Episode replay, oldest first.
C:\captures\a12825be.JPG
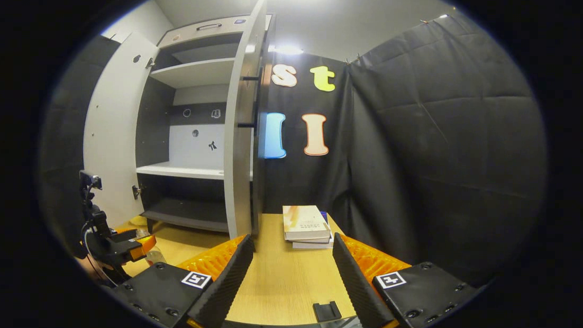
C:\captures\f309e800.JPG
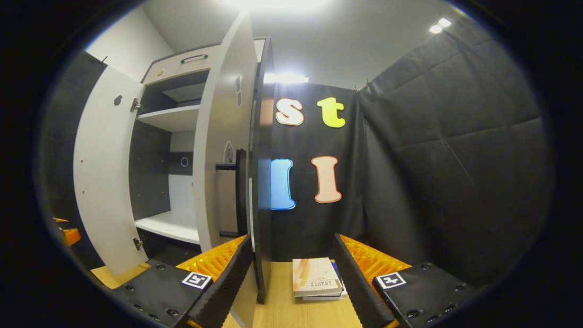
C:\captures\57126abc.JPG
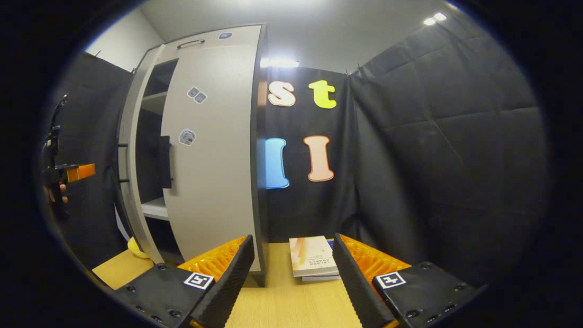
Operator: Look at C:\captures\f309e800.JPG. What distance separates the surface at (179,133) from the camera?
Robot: 69.8 cm
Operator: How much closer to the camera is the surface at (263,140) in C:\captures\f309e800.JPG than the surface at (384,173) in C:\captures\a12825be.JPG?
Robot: 34.5 cm
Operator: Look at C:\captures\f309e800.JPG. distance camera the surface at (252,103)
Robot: 41.7 cm
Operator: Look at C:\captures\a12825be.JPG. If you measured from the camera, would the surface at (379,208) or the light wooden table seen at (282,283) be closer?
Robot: the light wooden table seen at (282,283)
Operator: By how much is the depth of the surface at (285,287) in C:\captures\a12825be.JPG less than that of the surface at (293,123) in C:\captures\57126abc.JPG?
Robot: 57.7 cm
